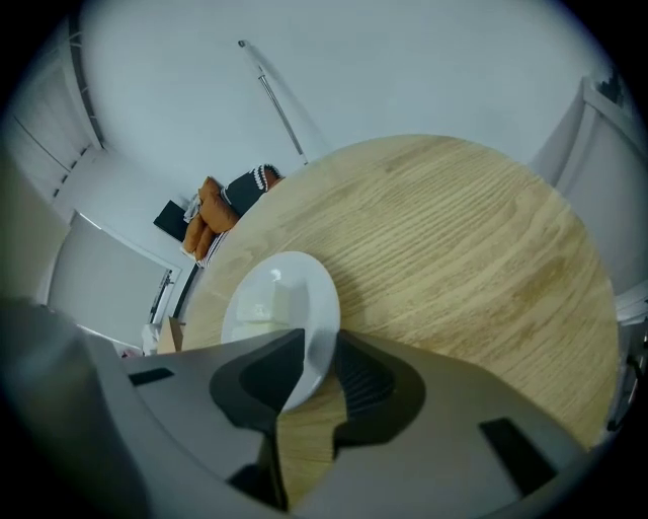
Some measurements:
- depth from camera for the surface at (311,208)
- 20.7 centimetres
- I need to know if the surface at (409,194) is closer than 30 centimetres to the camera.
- yes
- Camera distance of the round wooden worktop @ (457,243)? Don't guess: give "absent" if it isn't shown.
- 9.2 centimetres
